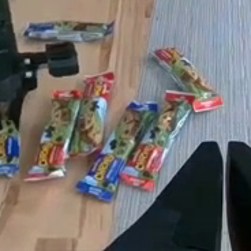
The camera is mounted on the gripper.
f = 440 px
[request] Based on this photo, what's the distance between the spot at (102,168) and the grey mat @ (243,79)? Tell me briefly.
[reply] They're about 0.222 m apart.
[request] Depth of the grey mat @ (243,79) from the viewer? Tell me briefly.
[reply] The camera is 0.566 m from the grey mat @ (243,79).
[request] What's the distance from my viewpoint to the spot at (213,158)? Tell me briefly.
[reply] That's 0.092 m.
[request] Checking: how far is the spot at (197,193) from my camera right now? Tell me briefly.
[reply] Around 0.075 m.
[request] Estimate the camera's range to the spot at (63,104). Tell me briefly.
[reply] Roughly 0.555 m from the viewpoint.
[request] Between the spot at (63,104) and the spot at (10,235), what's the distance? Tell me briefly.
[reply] approx 0.166 m
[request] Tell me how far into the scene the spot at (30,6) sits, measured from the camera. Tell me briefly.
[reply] Approximately 0.733 m.
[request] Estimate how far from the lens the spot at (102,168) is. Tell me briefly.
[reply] Around 0.489 m.
